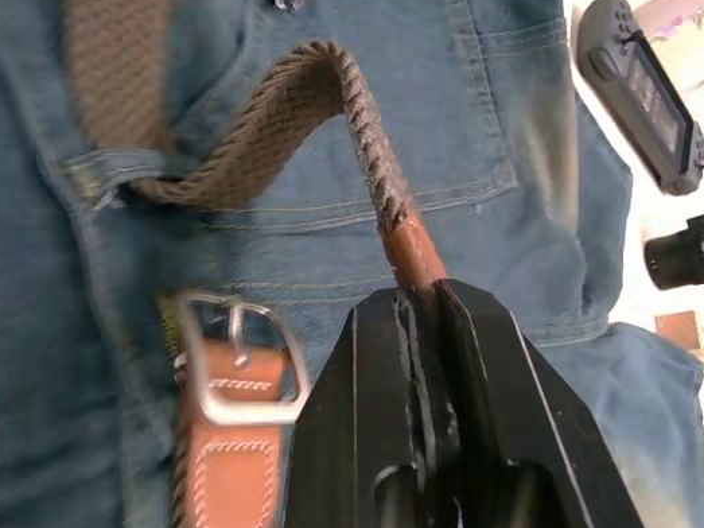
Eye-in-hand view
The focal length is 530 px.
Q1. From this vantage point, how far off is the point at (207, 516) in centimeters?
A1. Approx. 13.5cm

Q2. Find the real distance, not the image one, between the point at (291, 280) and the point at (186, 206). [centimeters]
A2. Approx. 4.8cm

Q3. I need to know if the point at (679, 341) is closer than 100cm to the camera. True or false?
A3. True

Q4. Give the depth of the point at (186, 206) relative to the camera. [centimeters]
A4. Approx. 17.2cm

